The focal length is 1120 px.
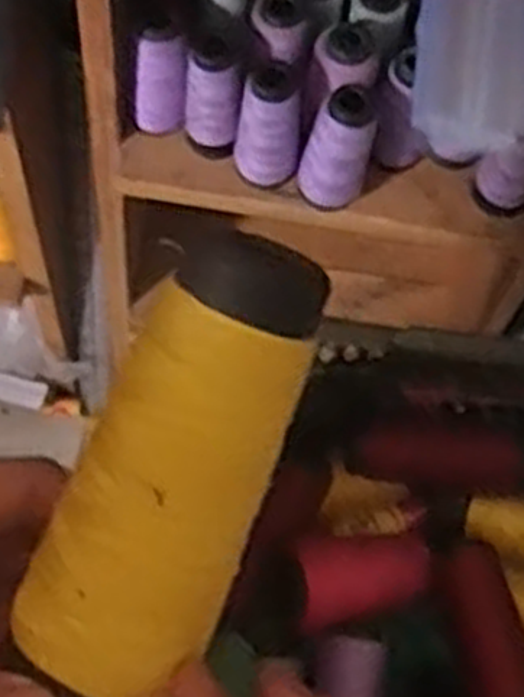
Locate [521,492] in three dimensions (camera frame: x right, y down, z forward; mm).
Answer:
(163, 88, 732)

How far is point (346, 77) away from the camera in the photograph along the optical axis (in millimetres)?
752

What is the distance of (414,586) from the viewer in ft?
2.339

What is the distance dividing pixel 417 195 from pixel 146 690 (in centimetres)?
65.5

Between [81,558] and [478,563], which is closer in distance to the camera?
[81,558]

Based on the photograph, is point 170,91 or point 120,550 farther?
point 170,91

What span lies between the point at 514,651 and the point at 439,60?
36.5 centimetres

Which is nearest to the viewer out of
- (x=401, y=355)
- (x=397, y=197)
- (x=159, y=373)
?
(x=159, y=373)

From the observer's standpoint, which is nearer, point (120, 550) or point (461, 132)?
point (120, 550)

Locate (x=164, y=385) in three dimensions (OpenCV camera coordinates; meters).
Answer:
(-0.020, 0.007, 0.235)

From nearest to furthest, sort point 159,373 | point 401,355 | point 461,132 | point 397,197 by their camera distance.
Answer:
1. point 159,373
2. point 401,355
3. point 461,132
4. point 397,197

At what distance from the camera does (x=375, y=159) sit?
32.10 inches

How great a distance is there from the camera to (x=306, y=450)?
70.1cm

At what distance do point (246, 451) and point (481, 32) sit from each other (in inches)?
21.75

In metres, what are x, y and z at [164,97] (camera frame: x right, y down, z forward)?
(-0.070, -0.180, 0.788)

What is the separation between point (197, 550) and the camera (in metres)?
0.238

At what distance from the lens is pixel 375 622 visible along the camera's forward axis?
2.292 ft

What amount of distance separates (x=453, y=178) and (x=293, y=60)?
0.572ft

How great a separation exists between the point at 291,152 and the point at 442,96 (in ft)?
0.430

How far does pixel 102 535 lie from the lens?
239 millimetres

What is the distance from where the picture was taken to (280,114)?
30.40 inches

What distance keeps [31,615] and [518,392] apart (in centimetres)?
47.2

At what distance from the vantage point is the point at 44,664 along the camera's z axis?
0.243 metres
